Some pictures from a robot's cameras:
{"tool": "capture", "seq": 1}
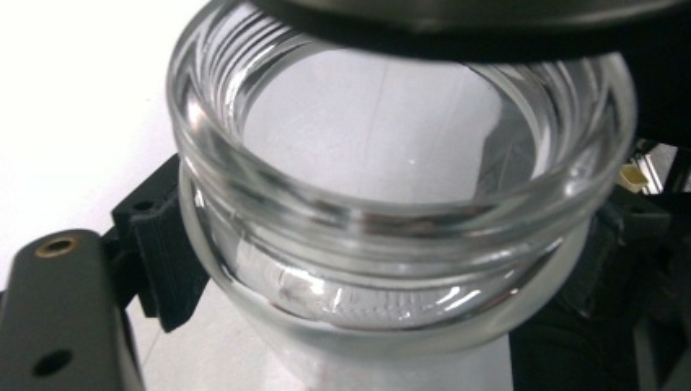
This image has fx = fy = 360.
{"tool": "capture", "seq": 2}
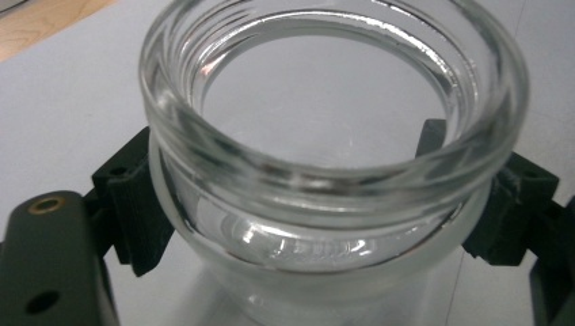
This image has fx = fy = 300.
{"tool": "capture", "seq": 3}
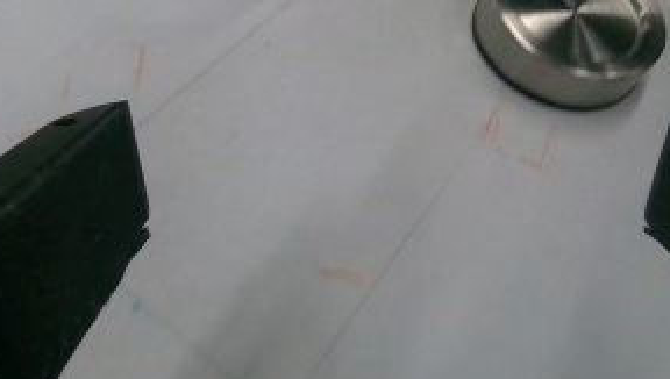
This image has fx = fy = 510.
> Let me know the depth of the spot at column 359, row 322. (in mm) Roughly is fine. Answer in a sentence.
I'd estimate 147 mm.
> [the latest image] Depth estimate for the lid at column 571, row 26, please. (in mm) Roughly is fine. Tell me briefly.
Depth: 184 mm.
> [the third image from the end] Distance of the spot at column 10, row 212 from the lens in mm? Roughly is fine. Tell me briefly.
228 mm from the camera.
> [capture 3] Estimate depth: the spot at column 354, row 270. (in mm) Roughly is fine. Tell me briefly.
About 154 mm from the camera.
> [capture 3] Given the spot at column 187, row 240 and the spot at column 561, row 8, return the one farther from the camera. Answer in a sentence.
The farther one is the spot at column 561, row 8.
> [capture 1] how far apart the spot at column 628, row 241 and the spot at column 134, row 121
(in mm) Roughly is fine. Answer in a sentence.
My estimate is 321 mm.
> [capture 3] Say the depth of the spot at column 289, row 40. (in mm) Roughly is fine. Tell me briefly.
Estimated at 191 mm.
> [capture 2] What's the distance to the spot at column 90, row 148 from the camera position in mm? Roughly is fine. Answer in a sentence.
Its depth is about 162 mm.
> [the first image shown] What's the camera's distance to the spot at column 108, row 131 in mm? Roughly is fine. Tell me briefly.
276 mm.
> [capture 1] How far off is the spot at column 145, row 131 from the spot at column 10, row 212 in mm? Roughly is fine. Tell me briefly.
Somewhere around 100 mm.
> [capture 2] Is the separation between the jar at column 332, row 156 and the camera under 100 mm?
no
